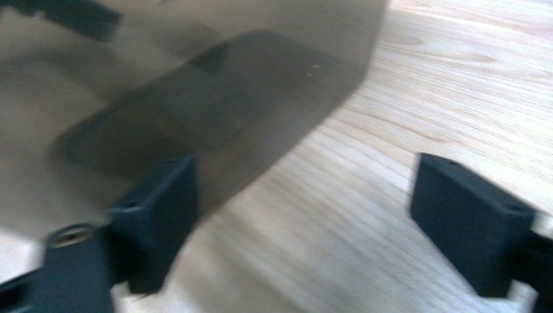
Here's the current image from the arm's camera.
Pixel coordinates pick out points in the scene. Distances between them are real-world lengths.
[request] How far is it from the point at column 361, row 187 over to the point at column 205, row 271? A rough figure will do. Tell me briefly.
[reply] ~8cm
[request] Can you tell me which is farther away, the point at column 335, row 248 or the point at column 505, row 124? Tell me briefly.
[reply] the point at column 505, row 124
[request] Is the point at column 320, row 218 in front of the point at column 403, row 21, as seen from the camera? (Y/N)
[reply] Y
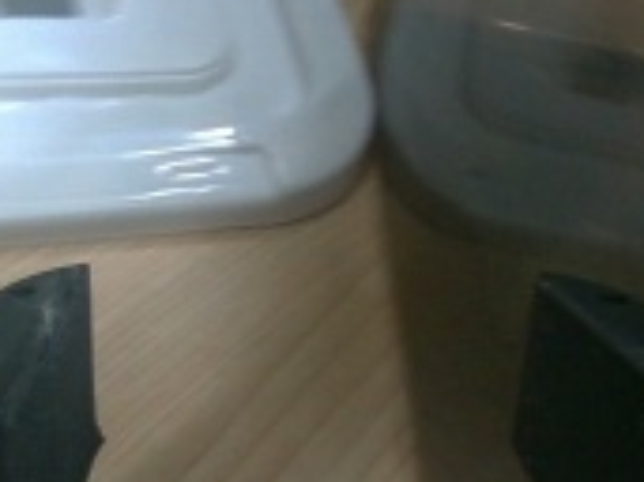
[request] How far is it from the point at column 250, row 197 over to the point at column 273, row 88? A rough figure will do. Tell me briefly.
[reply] ~4cm
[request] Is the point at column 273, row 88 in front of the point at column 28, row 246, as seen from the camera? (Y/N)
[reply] N
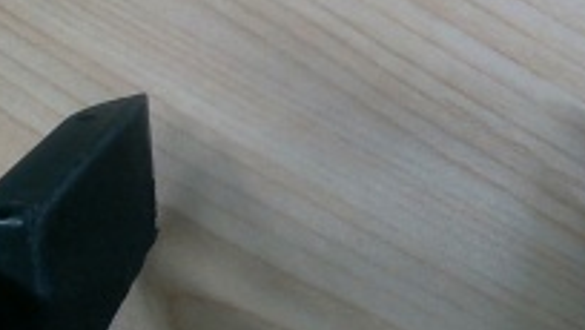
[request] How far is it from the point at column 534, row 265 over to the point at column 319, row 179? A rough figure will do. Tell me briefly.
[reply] ~4cm
